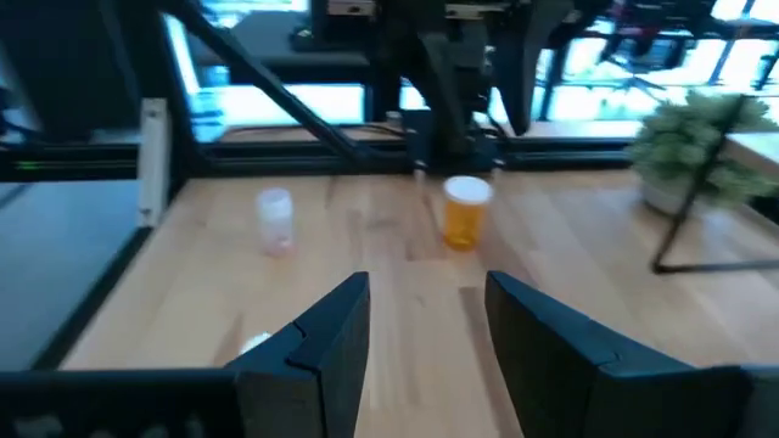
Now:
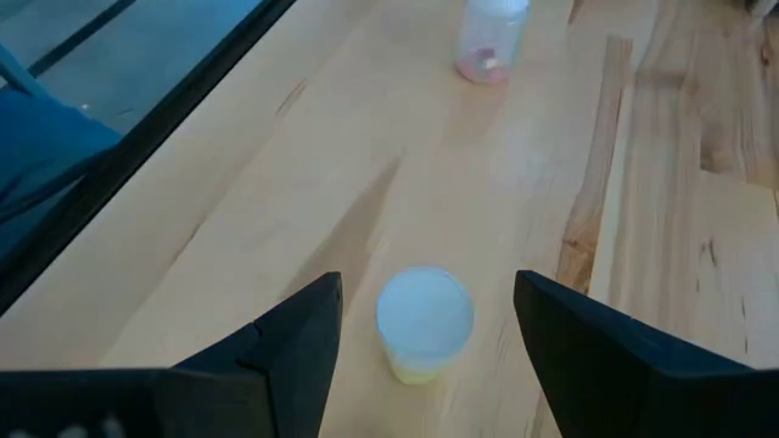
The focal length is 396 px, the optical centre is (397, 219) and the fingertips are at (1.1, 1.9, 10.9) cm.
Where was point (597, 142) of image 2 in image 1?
[354, 265]
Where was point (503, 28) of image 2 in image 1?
[286, 224]
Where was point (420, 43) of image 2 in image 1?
[240, 244]
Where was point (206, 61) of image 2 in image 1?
[92, 287]
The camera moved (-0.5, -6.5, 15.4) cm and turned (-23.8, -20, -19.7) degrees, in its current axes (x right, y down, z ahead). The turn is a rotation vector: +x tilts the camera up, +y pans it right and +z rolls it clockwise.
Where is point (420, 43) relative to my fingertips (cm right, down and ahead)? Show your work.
Match in image 1: (240, 244)
Lens distortion: small, but the shift is too small to rely on once the turn is undone
Estimated depth ≈ 25.7 cm
Right of the camera ≈ 1.5 cm
Down from the camera ≈ -11.6 cm
Offset = (right, down, depth) − fingertips = (1.5, -11.6, 25.7) − (1.1, 1.9, 10.9) = (0.4, -13.5, 14.8) cm
Between the fingers? no
